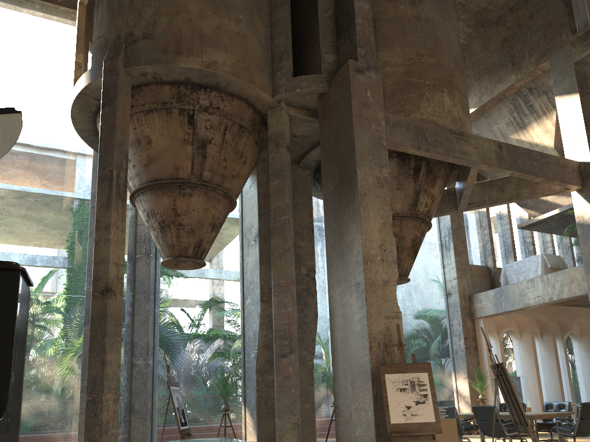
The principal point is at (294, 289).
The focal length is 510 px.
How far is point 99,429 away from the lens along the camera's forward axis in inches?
265

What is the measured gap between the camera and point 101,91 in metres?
8.58

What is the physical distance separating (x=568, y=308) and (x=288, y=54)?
12896mm

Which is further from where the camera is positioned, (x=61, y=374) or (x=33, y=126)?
(x=61, y=374)

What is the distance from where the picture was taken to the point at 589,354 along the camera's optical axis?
55.6 ft

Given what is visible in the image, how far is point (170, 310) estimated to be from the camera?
5904 cm

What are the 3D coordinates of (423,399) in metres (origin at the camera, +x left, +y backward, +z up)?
(-1.69, -6.66, -1.45)

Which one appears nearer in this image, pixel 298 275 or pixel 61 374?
pixel 298 275

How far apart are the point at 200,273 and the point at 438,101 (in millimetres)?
39397

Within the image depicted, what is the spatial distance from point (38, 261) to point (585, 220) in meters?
41.7

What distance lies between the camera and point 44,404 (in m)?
36.1

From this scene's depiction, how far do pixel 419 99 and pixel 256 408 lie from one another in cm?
705

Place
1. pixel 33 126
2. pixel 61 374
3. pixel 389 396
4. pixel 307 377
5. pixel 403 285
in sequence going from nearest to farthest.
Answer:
pixel 389 396, pixel 307 377, pixel 33 126, pixel 61 374, pixel 403 285

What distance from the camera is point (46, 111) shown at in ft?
80.2

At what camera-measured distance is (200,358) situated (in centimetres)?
4316

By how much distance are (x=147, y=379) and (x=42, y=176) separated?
41.3m

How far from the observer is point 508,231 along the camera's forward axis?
54.7ft

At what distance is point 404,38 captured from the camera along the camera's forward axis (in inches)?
412

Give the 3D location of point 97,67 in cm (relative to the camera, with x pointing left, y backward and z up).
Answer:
(323, -829, 364)

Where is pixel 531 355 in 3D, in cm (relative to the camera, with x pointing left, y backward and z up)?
(-729, -1560, -205)

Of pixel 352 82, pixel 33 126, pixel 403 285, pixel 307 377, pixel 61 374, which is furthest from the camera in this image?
pixel 403 285

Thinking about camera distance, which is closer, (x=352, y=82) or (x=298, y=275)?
(x=352, y=82)

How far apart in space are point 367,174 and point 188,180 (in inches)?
122
